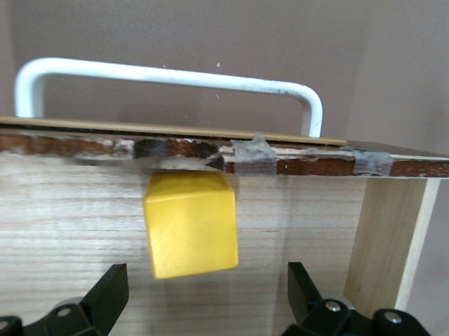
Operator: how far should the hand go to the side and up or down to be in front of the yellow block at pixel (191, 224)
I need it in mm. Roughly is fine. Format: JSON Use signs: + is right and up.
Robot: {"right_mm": -7, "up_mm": 33}
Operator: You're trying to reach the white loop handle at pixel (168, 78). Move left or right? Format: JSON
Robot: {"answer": "left"}
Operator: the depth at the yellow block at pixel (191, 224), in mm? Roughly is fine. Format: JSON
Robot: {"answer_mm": 143}
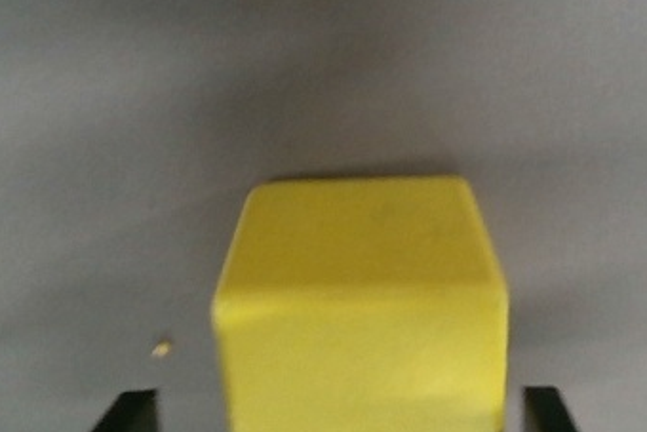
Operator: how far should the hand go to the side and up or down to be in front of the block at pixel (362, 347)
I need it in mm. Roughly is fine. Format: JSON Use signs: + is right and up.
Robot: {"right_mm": 6, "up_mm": 28}
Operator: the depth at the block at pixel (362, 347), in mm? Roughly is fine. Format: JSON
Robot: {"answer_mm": 129}
